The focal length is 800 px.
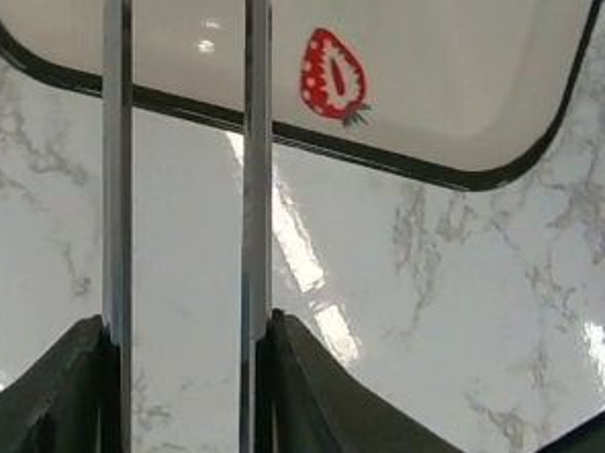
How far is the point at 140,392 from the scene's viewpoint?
35.5cm

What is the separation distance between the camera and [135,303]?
0.346m

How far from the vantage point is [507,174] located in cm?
37.5

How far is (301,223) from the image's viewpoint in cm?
36.4

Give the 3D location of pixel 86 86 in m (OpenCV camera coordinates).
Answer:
(-0.083, -0.054, 0.302)

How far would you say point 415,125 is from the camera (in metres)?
0.369

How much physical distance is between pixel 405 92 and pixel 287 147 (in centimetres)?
5.9

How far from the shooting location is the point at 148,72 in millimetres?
322

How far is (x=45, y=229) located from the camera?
32.5 cm

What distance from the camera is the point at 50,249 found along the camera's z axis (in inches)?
12.89

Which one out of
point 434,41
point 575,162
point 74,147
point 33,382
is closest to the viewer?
point 33,382

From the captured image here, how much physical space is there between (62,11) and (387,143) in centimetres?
15.0

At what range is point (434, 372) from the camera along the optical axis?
15.99 inches

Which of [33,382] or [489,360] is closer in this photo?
[33,382]

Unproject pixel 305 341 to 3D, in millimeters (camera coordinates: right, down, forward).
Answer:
(0, 18, 127)

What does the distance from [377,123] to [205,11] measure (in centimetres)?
9.1

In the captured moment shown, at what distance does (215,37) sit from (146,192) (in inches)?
2.79

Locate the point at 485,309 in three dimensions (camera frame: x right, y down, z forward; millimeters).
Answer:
(88, 41, 408)

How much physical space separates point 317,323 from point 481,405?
10.4cm

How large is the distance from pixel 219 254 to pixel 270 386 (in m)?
0.226

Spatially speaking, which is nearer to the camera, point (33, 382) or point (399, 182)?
point (33, 382)

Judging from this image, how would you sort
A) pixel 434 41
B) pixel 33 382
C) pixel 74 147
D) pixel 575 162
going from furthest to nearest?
pixel 575 162 → pixel 434 41 → pixel 74 147 → pixel 33 382

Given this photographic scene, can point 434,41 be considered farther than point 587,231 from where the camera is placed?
No
